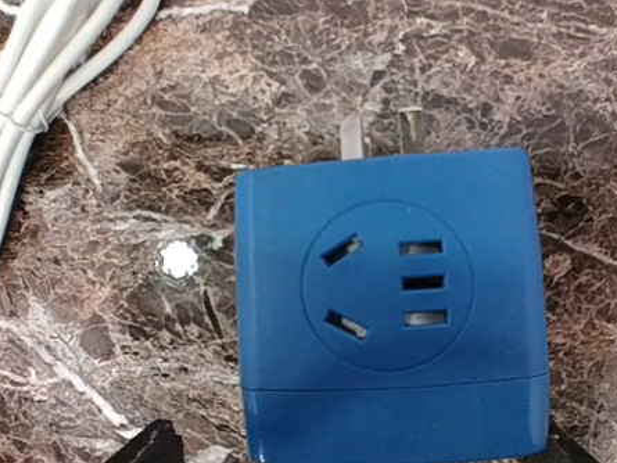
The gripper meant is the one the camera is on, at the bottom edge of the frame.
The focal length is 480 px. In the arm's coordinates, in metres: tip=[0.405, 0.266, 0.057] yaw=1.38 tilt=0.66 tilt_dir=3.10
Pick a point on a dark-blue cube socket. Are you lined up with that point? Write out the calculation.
Dark-blue cube socket: at (391, 295)
Spot straight below the gripper: (354, 451)
Offset right in the picture ≈ 0.009 m
Offset up in the picture ≈ 0.033 m
Picture right, in the arm's axes = (cos(yaw), sin(yaw)) = (cos(1.38), sin(1.38)) = (0.190, 0.982)
Picture up, in the arm's axes = (-sin(yaw), cos(yaw)) = (-0.982, 0.190)
Move = offset right × picture right + offset up × picture up = 0.009 × (0.190, 0.982) + 0.033 × (-0.982, 0.190) = (-0.031, 0.015) m
Goal = tip + move = (0.405, 0.266) + (-0.031, 0.015) = (0.374, 0.281) m
Distance to move = √((-0.031)² + 0.015²) = 0.034 m
Lined up (within 0.02 m)? 0.034 ≥ 0.02, so no
